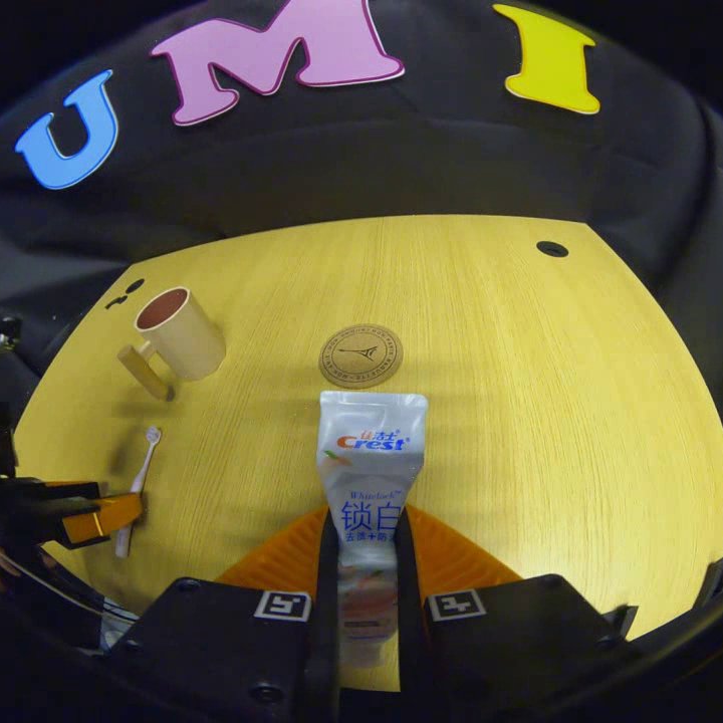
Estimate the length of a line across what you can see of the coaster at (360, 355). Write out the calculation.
Real size ≈ 9.3 cm
Edge pixels: (320, 356), (402, 356)
Apparent size = 402 − 320 = 82 px
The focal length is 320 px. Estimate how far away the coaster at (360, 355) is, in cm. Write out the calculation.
Depth = focal length × real size ÷ apparent size = 320 × 9.3 ÷ 82 = 36.3 cm
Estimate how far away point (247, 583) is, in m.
0.075
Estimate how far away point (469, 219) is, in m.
0.536
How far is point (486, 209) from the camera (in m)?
0.511
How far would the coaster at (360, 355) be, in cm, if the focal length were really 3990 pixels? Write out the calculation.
Depth = focal length × real size ÷ apparent size = 3990 × 9.3 ÷ 82 = 452.5 cm
